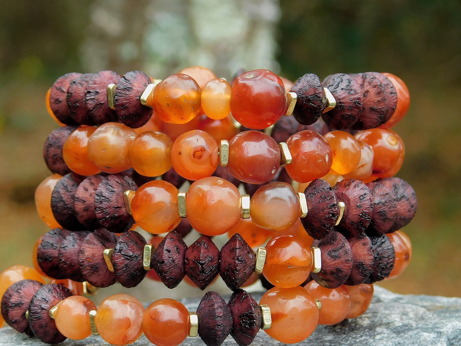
the translucent amber-colored bead at pixel column 257, row 99 z distance from camera: 5.7 inches
sensor-to-orange carnelian bead at pixel column 213, row 206 distance: 5.7 inches
the brown seed bead at pixel column 320, row 209 camera distance: 5.7 inches
lens-to-pixel column 69, row 318 distance: 5.9 inches
depth at the textured brown bead at pixel column 113, row 203: 5.9 inches
distance from camera to pixel column 282, row 286: 5.9 inches
